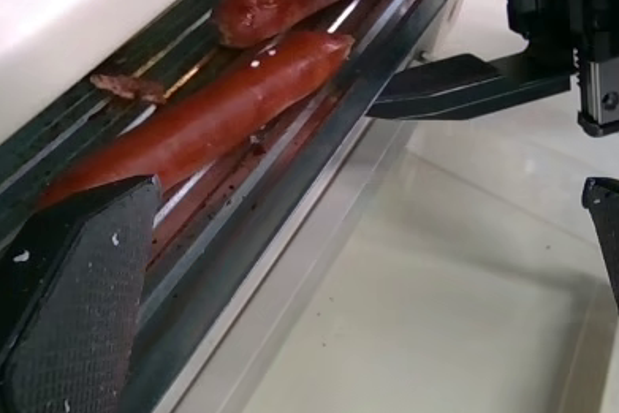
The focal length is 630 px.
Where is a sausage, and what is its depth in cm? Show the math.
Location: (187, 133)
Opposite edges: (182, 100), (217, 156)
Span in the image = √((217 - 182)² + (156 - 100)²) = 66 px
Physical span ≈ 1.7 cm
Distance from the camera = focal length × physical span / span in the image = 630 × 1.7 / 66 = 16.2 cm
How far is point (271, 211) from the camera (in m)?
0.160
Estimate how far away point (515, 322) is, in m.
0.253
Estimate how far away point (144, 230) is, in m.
0.096
